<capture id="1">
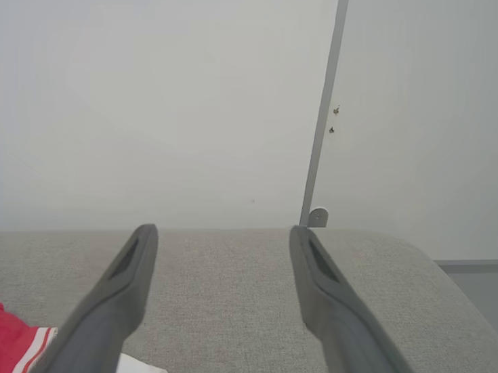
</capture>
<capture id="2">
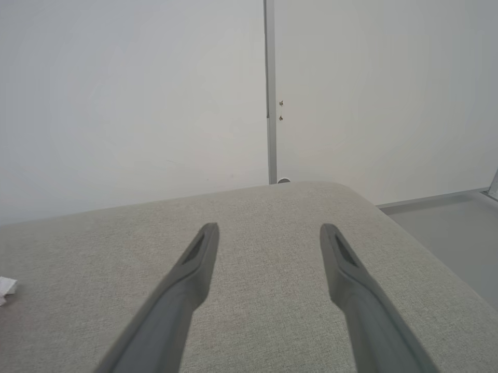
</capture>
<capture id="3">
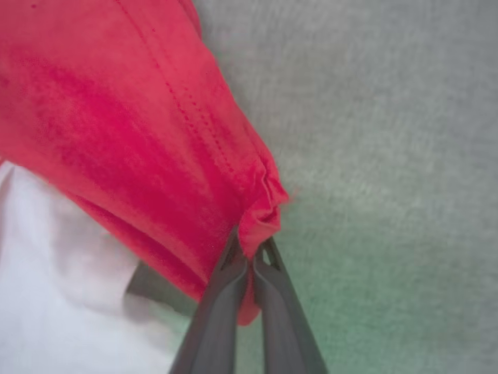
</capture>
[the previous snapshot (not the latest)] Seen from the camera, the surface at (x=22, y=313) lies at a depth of 10.4 in.
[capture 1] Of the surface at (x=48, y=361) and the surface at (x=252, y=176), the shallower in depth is the surface at (x=48, y=361).
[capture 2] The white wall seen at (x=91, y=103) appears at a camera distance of 20.8 in.
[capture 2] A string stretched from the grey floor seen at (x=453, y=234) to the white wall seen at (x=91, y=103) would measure 44.9 in.
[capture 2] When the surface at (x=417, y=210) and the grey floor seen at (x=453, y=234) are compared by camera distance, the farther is the surface at (x=417, y=210).
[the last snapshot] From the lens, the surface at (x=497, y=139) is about 4.1 in away.
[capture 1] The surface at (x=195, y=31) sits 18.8 in from the camera.
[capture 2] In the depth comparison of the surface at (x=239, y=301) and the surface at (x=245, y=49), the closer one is the surface at (x=239, y=301).
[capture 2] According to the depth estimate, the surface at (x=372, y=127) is 28.5 in from the camera.
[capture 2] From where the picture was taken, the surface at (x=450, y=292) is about 10.6 in away.
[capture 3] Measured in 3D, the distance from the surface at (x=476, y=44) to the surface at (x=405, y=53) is 1.3 in.
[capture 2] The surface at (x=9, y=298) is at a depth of 11.1 in.
